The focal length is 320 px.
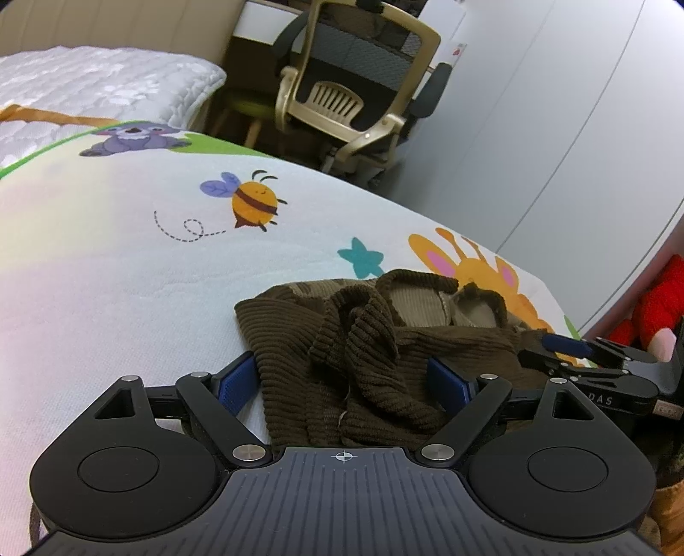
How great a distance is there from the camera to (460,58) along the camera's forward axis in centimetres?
114.4

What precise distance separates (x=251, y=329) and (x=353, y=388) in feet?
0.186

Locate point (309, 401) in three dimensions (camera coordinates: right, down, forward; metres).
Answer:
(-0.016, 0.055, 0.140)

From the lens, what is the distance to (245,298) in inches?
7.36

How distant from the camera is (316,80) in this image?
1.005m

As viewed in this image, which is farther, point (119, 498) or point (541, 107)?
point (541, 107)

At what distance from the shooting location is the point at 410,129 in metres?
0.976

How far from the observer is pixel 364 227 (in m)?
0.305

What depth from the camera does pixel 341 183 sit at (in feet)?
1.155

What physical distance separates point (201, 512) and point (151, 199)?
0.733 feet

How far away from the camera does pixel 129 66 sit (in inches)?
20.51

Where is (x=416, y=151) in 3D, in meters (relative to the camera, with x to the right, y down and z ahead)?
(0.344, -0.621, 1.407)

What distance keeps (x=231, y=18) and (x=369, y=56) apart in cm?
56.4

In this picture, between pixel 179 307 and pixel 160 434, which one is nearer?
pixel 160 434

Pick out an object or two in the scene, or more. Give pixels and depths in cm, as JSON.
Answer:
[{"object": "cartoon-printed mat", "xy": [128, 265], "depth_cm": 16.1}]

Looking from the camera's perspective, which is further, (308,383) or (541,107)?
(541,107)

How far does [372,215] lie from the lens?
328 mm

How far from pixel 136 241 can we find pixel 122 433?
0.155 m
